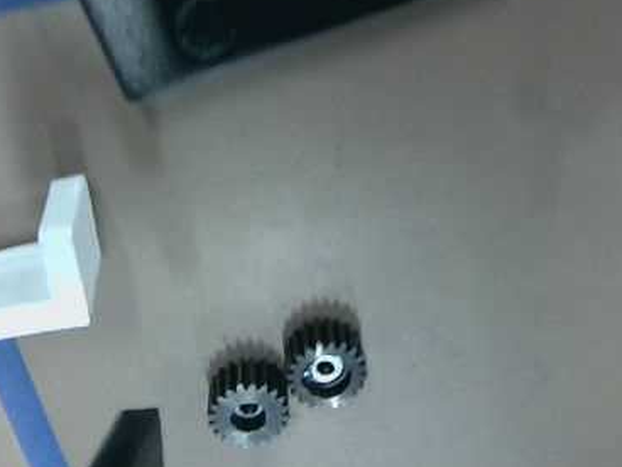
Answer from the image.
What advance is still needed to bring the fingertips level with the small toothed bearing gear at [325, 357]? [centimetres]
~4.3 cm
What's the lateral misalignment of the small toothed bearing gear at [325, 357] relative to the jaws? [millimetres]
left: 15 mm
